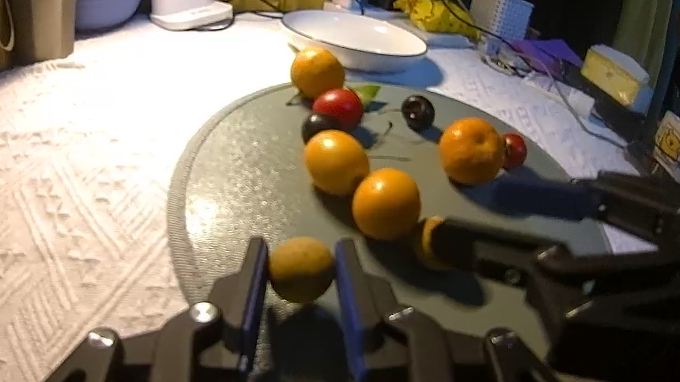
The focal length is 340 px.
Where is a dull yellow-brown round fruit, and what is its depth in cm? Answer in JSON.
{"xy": [303, 264], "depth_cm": 11.1}
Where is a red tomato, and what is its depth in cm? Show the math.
Location: (340, 103)
Edge pixels: (321, 94), (361, 116)
Span in the image = √((361 - 321)² + (116 - 94)²) = 46 px
Actual span ≈ 3.2 cm
Depth = focal length · actual span / span in the image = 340 · 3.2 / 46 = 23.7 cm
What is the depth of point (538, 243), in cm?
8.9
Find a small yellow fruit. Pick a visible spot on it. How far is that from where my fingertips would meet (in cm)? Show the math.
Where the fingertips would meet: at (298, 254), depth ≈ 13.1 cm
Small yellow fruit: at (336, 161), depth ≈ 16.9 cm
Ahead = object depth - fingertip depth = 16.9 - 13.1 = 3.8 cm
Right of the fingertips ≈ 1.9 cm
Down from the fingertips ≈ -3.7 cm
Straight-line distance = √(ahead² + right² + down²) = √(3.8² + 1.9² + (-3.7)²) = 5.6 cm
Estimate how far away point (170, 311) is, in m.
0.120
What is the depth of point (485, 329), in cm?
12.6
